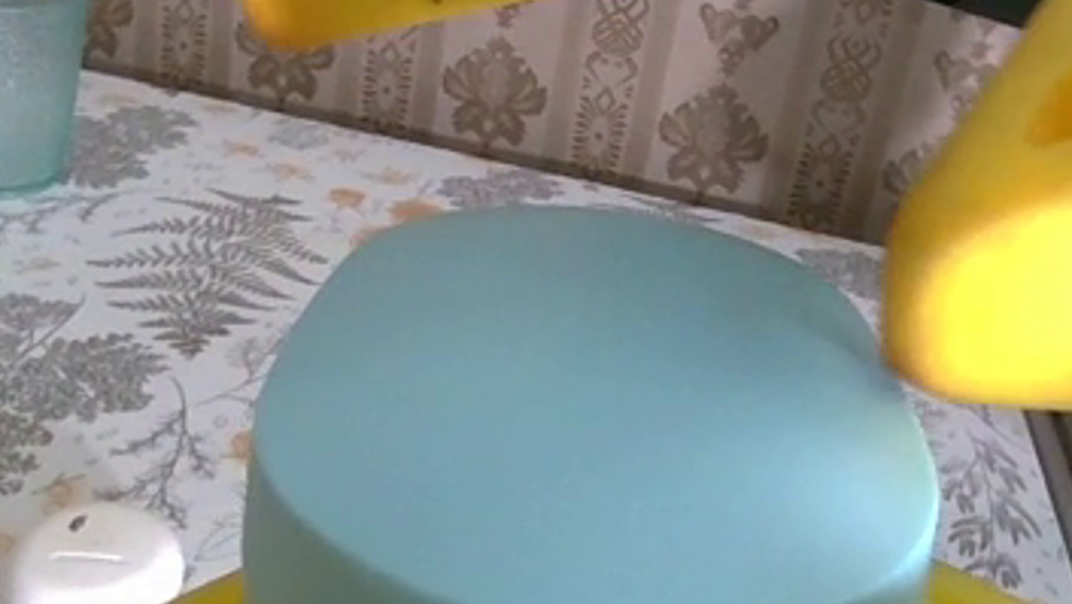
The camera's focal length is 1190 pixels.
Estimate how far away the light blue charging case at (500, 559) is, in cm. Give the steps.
Real size ≈ 3.5 cm
Opposite edges: (247, 559), (927, 559)
Size in pixels = 927 − 247 = 680 px
Depth = focal length × real size / size in pixels = 1190 × 3.5 / 680 = 6.1 cm
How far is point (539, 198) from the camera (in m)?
0.667
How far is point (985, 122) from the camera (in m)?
0.068
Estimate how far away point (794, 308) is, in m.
0.082
